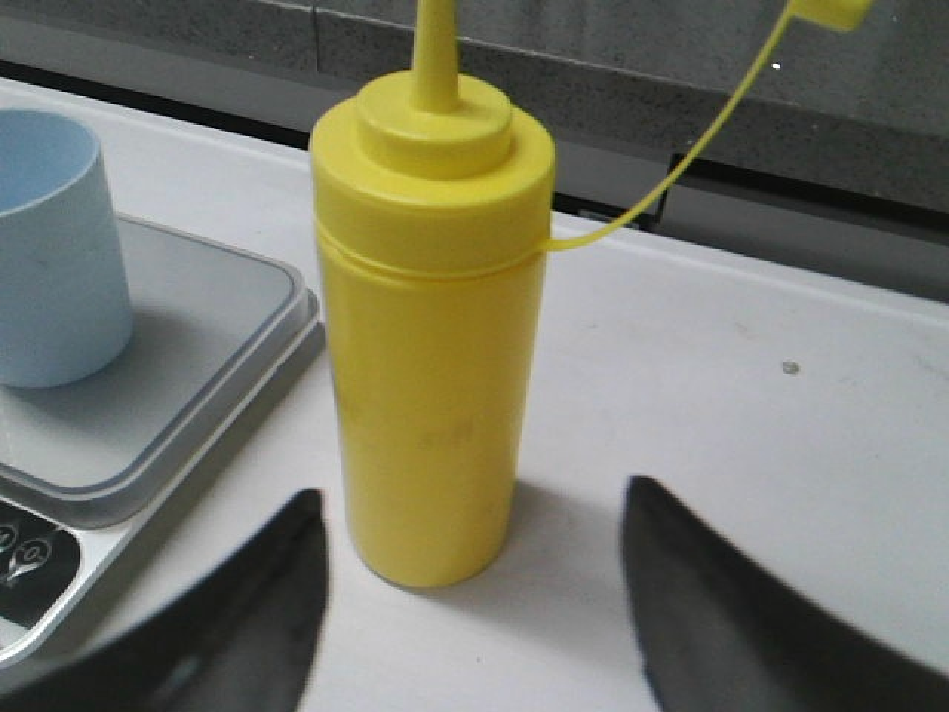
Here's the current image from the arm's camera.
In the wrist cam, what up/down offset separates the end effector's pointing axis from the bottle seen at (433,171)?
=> 48 millimetres up
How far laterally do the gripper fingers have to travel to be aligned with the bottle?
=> 12 millimetres left
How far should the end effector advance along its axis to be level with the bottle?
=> 70 millimetres
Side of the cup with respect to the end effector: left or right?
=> left
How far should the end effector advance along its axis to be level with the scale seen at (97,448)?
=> 132 millimetres
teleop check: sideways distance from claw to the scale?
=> 136 millimetres left
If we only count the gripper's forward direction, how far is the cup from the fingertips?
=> 140 millimetres
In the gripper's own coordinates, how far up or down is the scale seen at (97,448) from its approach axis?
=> 57 millimetres down
